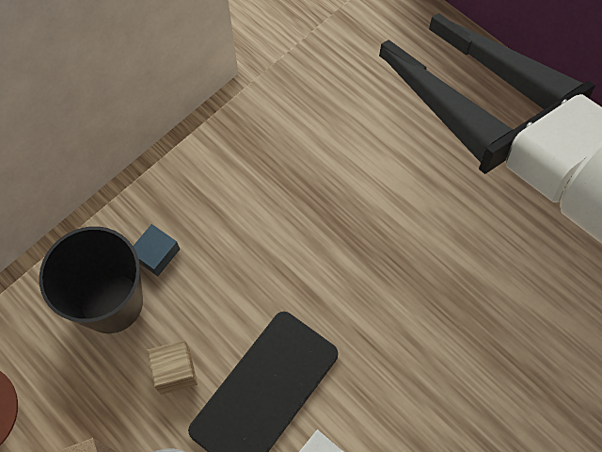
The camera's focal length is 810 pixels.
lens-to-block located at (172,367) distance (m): 0.699
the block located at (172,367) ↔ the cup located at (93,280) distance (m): 0.128
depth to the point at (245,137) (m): 0.825
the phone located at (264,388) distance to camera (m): 0.718
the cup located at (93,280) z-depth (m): 0.762
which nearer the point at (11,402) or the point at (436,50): point at (11,402)
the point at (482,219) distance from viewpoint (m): 0.787
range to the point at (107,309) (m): 0.751
